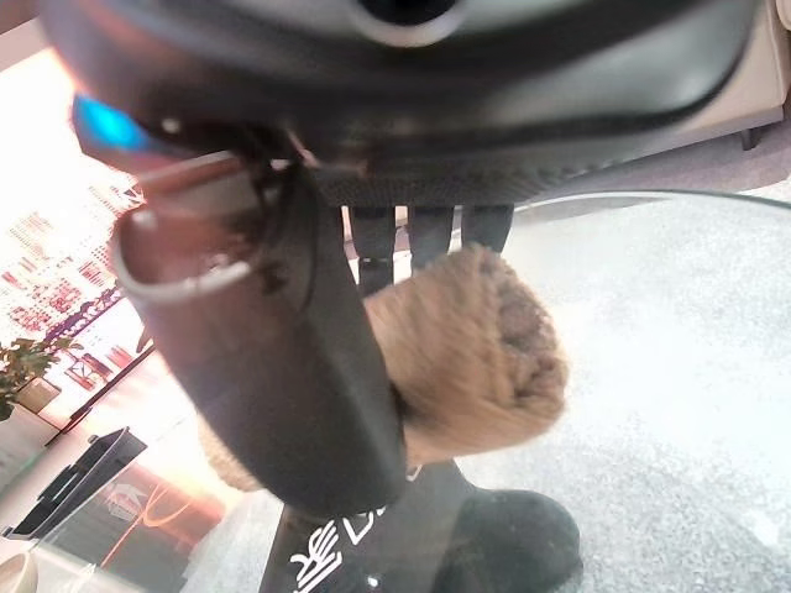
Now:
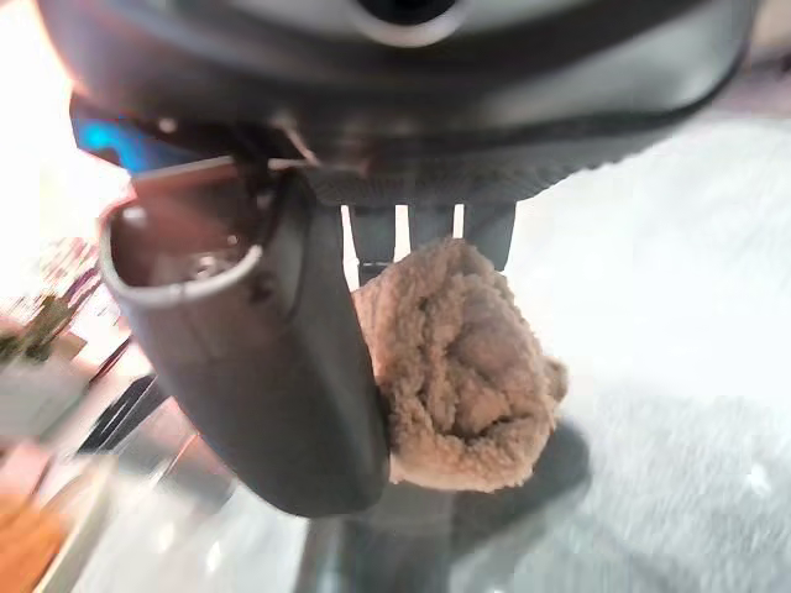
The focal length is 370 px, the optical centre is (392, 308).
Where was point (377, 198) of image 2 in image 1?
on the gripper
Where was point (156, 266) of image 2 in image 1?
moved
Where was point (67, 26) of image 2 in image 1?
on the gripper
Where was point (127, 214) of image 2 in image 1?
on the gripper
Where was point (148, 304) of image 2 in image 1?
on the gripper
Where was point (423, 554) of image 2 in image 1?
out of view
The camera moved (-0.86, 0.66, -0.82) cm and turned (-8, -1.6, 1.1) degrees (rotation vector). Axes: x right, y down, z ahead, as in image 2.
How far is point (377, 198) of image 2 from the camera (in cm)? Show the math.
Match in image 1: it moves with the camera, so can't triangulate
Depth by eye ≈ 8.1 cm
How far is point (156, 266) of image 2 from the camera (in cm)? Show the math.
Match in image 1: it moved, so can't triangulate
Depth by eye ≈ 5.3 cm
